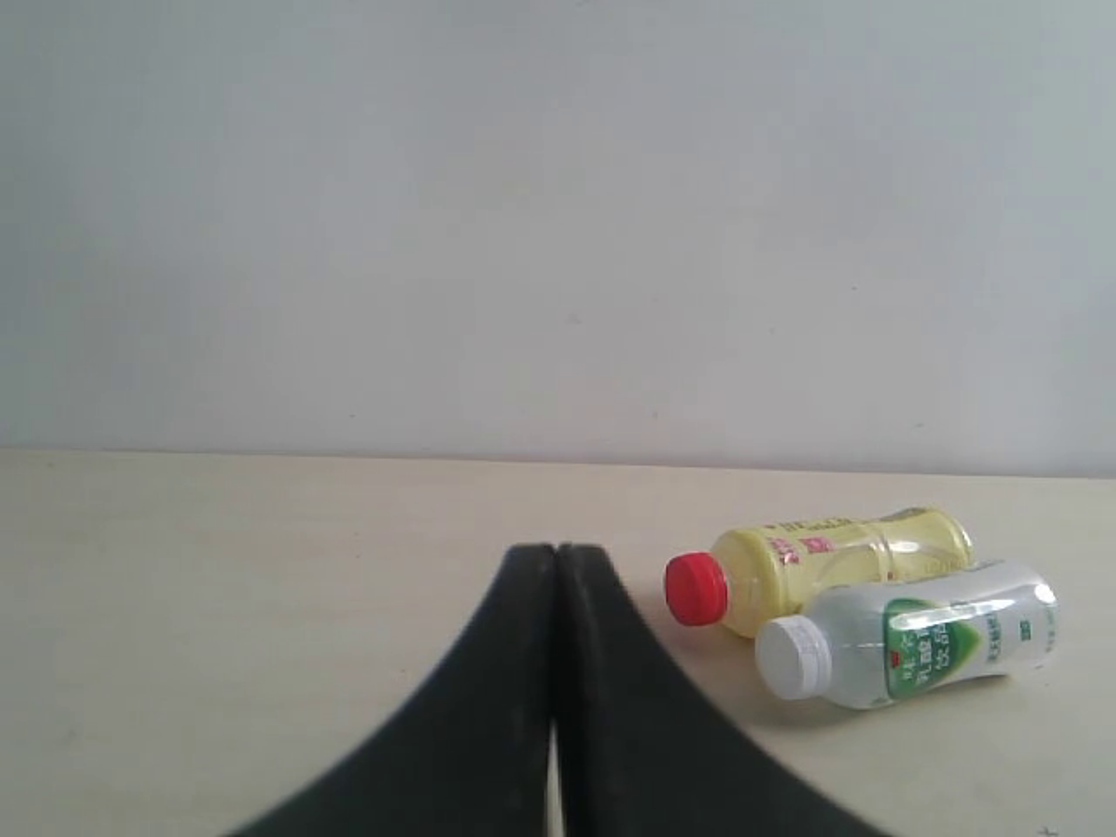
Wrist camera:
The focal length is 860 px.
If the red cap at column 694, row 585 were shoved straight toward the white bottle at column 869, row 646, which way would it slide in the camera's view, right or left? Right.
If you extend the line from the red cap at column 694, row 585 through the white bottle at column 869, row 646 beyond the white bottle at column 869, row 646, does it keep heading right or left horizontally? Right.
